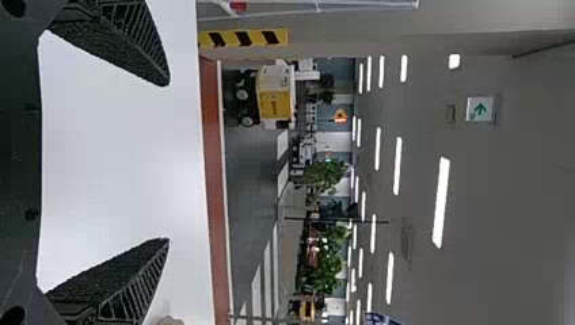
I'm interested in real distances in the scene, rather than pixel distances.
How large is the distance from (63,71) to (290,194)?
840.2 centimetres

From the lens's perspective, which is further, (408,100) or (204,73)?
(408,100)

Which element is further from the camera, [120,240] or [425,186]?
[425,186]

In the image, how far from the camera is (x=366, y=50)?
2.339 metres

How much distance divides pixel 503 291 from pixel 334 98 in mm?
9634

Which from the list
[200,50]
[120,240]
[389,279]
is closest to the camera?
[120,240]

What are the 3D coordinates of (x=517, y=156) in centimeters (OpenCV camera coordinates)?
(194.6, -4.1, 246.3)

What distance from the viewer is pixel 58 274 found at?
279mm

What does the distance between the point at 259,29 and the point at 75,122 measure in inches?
74.40

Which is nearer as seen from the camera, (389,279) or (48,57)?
(48,57)

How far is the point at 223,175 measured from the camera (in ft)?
10.618

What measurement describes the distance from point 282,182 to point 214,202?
4745mm

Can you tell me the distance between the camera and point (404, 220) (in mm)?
5837

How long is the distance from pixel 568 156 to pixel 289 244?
7246 mm

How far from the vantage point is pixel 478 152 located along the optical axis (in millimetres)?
3100

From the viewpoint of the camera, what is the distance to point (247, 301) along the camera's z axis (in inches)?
167.84

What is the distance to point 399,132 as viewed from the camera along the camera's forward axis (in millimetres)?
6367

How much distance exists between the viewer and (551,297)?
208.6 cm

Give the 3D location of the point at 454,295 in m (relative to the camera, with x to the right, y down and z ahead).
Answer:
(2.049, 1.653, 3.562)

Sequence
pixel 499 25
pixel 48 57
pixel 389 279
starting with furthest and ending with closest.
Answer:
pixel 389 279
pixel 499 25
pixel 48 57

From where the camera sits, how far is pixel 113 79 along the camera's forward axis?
34.1 cm

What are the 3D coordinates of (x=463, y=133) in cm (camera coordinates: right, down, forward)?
(207.6, -33.1, 345.1)

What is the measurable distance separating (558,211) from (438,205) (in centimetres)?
205.6
